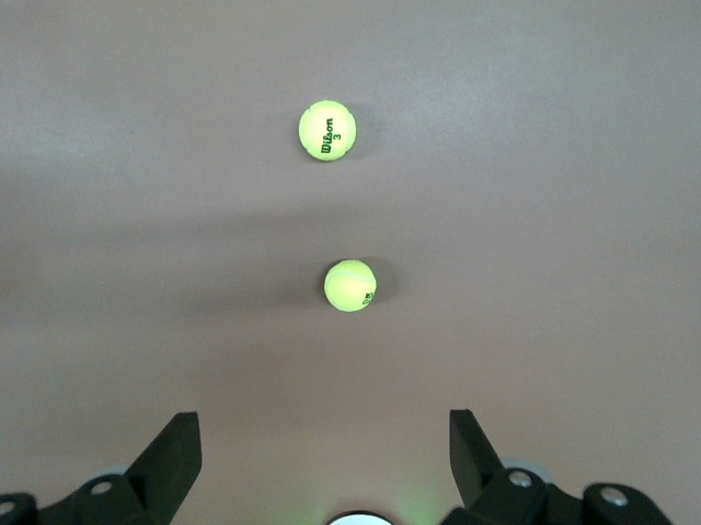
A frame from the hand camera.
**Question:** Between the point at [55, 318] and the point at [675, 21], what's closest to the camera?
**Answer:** the point at [675, 21]

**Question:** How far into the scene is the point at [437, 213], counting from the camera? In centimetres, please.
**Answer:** 56.4 centimeters

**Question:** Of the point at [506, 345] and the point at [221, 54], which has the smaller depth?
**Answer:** the point at [221, 54]

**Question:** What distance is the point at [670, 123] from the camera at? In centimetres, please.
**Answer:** 52.3 centimeters

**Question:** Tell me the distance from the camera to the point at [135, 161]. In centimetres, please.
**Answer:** 56.0 centimeters

